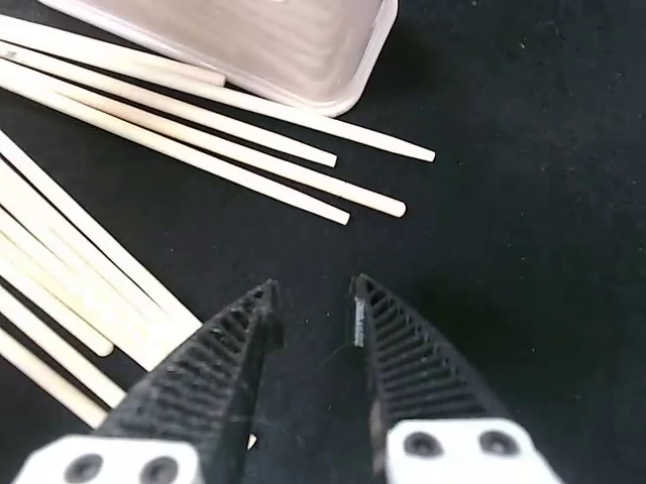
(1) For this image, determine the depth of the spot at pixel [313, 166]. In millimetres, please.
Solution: 176 millimetres
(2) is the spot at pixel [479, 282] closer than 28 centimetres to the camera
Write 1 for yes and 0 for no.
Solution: 1
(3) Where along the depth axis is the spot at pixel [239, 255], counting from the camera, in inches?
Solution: 6.6 inches
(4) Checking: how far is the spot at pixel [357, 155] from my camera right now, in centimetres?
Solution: 17.9 centimetres
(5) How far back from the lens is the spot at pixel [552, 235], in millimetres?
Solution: 178 millimetres
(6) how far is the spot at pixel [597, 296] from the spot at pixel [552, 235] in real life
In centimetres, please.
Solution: 2.8 centimetres
